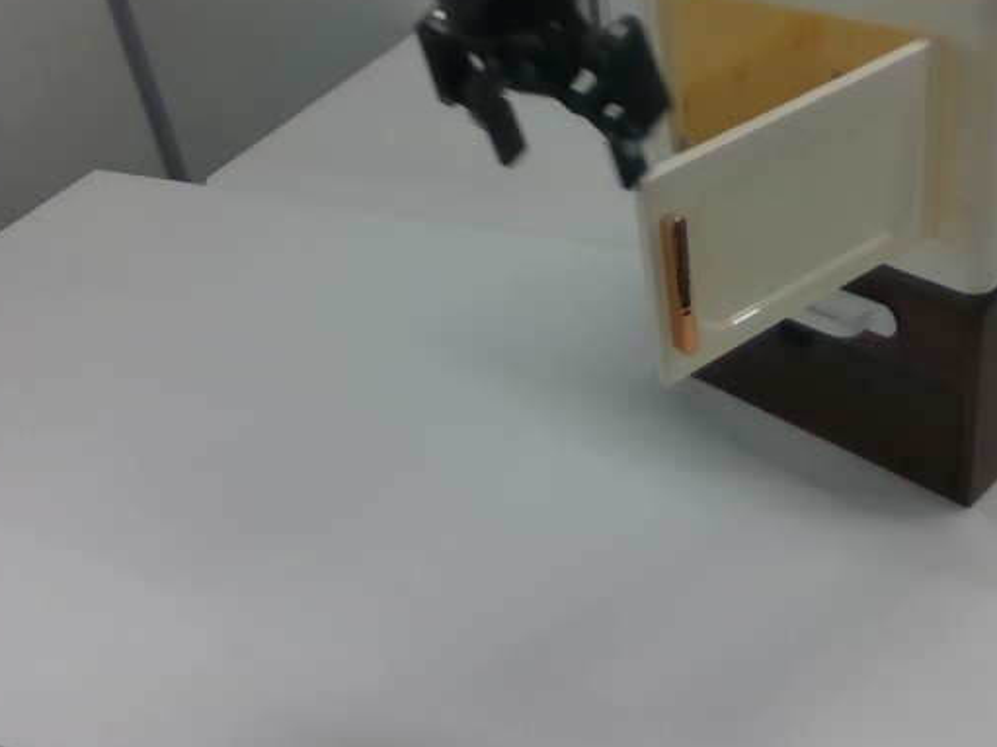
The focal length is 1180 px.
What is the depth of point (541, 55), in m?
0.625
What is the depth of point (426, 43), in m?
0.673
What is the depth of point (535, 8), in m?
0.590
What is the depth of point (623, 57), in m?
0.596
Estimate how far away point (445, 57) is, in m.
0.677
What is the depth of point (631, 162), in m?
0.656
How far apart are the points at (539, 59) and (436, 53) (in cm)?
8.0
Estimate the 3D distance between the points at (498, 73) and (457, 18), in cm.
5.0
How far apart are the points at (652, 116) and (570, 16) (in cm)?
6.7
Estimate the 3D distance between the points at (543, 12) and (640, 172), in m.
0.110
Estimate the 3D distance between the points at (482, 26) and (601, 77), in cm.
7.9
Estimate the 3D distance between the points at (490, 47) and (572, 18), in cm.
5.8
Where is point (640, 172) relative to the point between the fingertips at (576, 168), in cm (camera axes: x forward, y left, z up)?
-4.3, -3.5, -0.7
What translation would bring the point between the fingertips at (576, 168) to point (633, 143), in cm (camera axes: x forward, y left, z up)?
-5.8, -3.0, 0.7
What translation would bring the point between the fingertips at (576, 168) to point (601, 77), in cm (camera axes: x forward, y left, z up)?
-5.8, -1.3, 4.3
